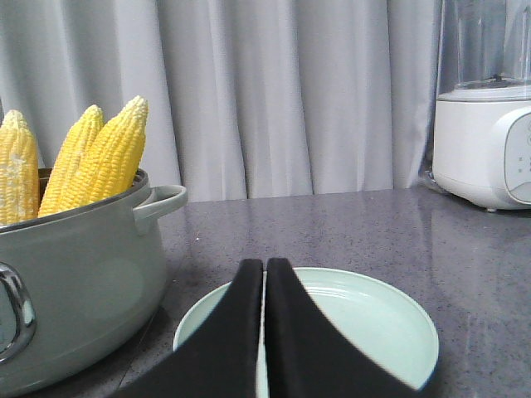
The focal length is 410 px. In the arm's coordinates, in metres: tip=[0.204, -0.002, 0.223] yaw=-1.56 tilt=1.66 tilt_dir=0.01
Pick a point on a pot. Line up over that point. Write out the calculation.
Pot: pixel (75, 290)
Where the gripper would land: below the picture
Gap right in the picture ~ -0.137 m
Gap up in the picture ~ 0.156 m
Picture right, in the arm's axes = (cos(yaw), sin(yaw)) = (cos(-1.56), sin(-1.56)) = (0.011, -1.000)
Picture up, in the arm's axes = (-sin(yaw), cos(yaw)) = (1.000, 0.011)
Move = gap right * picture right + gap up * picture up = -0.137 * (0.011, -1.000) + 0.156 * (1.000, 0.011) = (0.154, 0.139) m
Goal = tip + move = (0.204, -0.002) + (0.154, 0.139) = (0.358, 0.137) m
Length of the move = sqrt(0.154**2 + 0.139**2) = 0.207 m
Lined up before the move (within 0.02 m)? 0.207 >= 0.02, so no
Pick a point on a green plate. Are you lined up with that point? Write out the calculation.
Green plate: pixel (365, 324)
Where the gripper would land: below the picture
Gap right in the picture ~ 0.081 m
Gap up in the picture ~ 0.196 m
Picture right, in the arm's axes = (cos(yaw), sin(yaw)) = (cos(-1.56), sin(-1.56)) = (0.011, -1.000)
Picture up, in the arm's axes = (-sin(yaw), cos(yaw)) = (1.000, 0.011)
Move = gap right * picture right + gap up * picture up = 0.081 * (0.011, -1.000) + 0.196 * (1.000, 0.011) = (0.197, -0.079) m
Goal = tip + move = (0.204, -0.002) + (0.197, -0.079) = (0.401, -0.081) m
Length of the move = sqrt(0.197**2 + (-0.079)**2) = 0.212 m
Lined up (within 0.02 m)? 0.212 >= 0.02, so no
